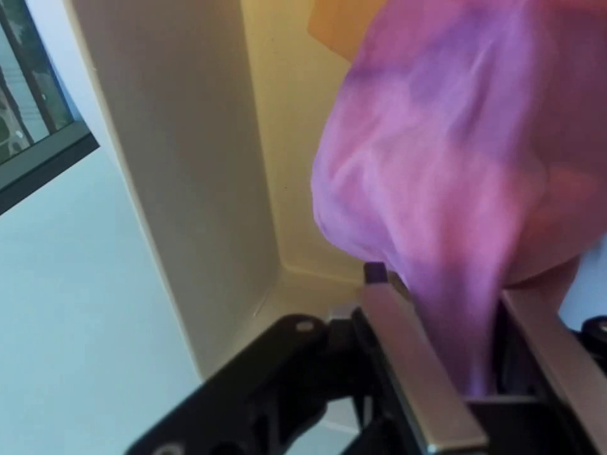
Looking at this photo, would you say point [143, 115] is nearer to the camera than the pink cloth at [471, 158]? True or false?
False.
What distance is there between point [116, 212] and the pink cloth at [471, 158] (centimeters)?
130.2
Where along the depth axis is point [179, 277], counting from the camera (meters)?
0.368
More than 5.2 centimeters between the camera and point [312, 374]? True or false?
True.
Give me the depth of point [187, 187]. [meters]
0.351
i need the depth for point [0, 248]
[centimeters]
123.5
